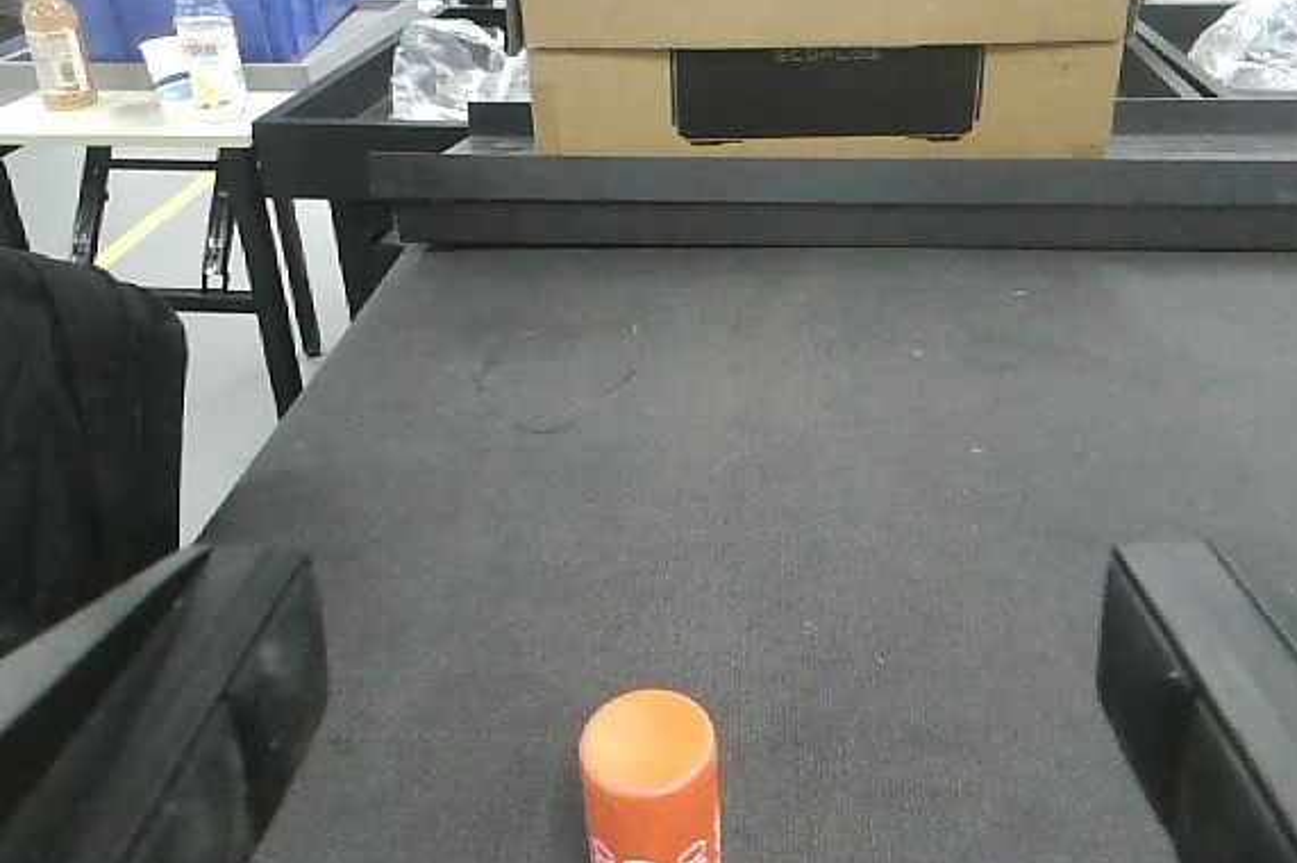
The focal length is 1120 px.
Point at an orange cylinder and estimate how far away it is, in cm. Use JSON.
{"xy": [648, 746], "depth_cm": 35.8}
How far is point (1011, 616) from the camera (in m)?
0.53
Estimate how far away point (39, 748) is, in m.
0.08
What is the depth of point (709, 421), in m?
0.69
